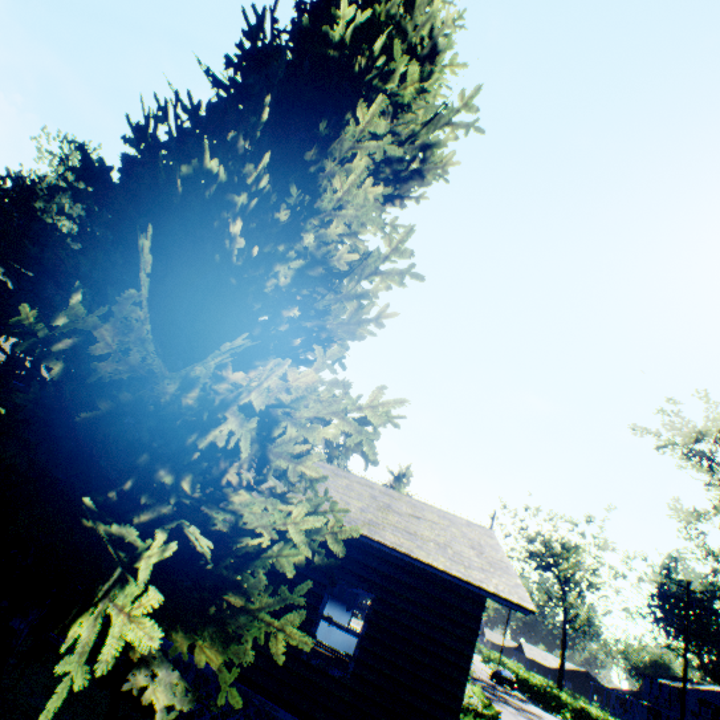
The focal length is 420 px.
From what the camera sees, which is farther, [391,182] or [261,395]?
[391,182]

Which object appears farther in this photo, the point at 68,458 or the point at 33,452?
the point at 68,458

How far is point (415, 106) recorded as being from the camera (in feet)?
35.4

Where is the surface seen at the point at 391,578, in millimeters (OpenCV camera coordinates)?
(664, 4681, 9276)

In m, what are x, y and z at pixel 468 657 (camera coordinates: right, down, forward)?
(2.11, 5.80, 8.58)

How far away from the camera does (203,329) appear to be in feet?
25.3

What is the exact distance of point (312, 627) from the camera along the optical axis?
8.92 meters

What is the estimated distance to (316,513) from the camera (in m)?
7.59

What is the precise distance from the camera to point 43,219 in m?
26.1

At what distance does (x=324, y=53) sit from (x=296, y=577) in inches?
439

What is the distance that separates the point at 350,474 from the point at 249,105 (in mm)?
11559

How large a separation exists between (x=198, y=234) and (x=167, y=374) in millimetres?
2106

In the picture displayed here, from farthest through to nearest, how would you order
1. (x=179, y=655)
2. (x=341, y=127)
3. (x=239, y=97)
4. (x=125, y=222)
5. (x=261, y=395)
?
(x=239, y=97), (x=179, y=655), (x=341, y=127), (x=125, y=222), (x=261, y=395)

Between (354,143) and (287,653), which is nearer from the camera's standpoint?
(354,143)

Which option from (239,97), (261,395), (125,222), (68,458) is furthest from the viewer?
(239,97)

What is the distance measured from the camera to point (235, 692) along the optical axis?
4932 millimetres

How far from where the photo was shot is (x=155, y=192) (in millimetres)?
6069

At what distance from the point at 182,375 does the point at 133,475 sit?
5.25 ft

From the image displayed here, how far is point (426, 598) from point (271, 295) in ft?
23.0

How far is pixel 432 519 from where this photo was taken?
1250 cm

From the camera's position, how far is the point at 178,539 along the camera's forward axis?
5.67 metres

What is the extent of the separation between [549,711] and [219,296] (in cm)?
6392

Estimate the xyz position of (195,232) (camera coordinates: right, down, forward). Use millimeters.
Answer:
(-2451, -1897, 6150)
